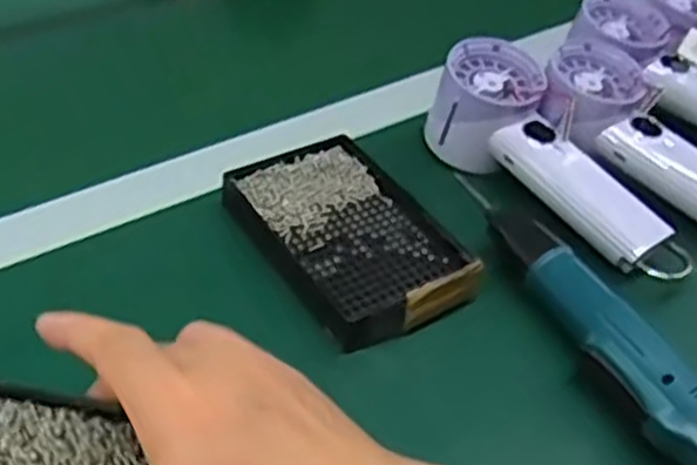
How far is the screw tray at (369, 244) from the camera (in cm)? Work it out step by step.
Edge pixels: (277, 156), (426, 323)
Actual size ≈ 12.9 cm
Size in the image = √((426 - 277)² + (323 - 156)²) = 224 px
Focal length ≈ 850 px
Distance = focal length × actual size / size in the image = 850 × 12.9 / 224 = 49.0 cm
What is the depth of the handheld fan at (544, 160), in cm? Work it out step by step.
Edge pixels: (430, 107), (694, 269)
Actual size ≈ 19.3 cm
Size in the image = √((694 - 430)² + (269 - 107)²) = 310 px
Distance = focal length × actual size / size in the image = 850 × 19.3 / 310 = 52.9 cm
